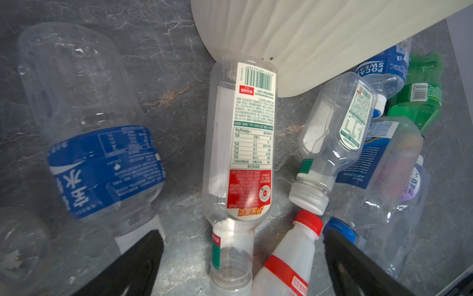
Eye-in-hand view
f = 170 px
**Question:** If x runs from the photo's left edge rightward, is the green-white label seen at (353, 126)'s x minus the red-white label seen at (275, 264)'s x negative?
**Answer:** No

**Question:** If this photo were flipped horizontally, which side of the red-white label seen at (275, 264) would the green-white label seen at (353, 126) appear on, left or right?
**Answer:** Left

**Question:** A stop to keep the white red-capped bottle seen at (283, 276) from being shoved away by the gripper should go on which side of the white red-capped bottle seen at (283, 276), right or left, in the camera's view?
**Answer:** Right

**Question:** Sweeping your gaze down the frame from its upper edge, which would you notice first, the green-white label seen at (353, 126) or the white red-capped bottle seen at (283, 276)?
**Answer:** The green-white label

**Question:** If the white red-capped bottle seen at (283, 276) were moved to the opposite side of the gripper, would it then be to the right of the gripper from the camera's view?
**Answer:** No

